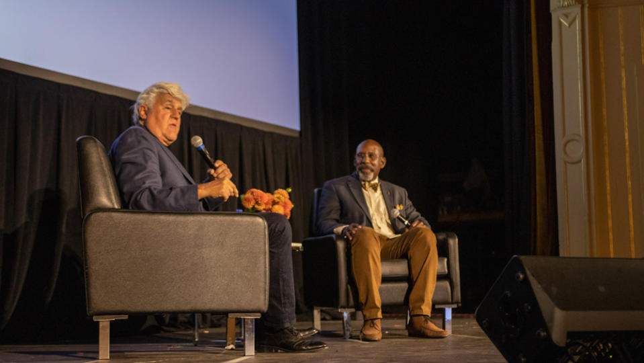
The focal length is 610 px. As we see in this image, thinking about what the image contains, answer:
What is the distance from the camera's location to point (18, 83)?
3.10 m

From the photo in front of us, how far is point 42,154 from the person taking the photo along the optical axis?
3203mm

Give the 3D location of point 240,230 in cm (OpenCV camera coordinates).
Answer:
(-31, 19, 231)

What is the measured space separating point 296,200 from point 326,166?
443 millimetres

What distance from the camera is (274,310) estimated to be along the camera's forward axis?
7.97 feet

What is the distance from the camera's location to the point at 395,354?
2293 millimetres

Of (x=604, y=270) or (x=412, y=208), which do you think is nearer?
(x=604, y=270)

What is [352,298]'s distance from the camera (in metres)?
3.07

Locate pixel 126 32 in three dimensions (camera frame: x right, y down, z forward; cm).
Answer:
(-117, -89, 362)

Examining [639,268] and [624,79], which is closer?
[639,268]

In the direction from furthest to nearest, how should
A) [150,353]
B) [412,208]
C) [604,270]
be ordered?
[412,208], [150,353], [604,270]

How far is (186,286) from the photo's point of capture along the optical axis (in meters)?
2.22

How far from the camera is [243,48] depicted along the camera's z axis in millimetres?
4617

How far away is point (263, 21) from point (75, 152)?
204 cm

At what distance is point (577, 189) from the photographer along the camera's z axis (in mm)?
3914

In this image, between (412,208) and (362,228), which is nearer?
(362,228)

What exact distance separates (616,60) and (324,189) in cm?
211

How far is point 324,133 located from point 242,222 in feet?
9.58

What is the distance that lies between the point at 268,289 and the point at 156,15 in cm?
228

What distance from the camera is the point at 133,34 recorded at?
144 inches

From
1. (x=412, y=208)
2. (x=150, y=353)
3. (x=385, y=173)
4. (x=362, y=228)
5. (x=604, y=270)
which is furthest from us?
(x=385, y=173)

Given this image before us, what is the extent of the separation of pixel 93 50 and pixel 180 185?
1441mm

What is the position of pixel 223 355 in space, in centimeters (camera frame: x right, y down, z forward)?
(-37, 66, 230)
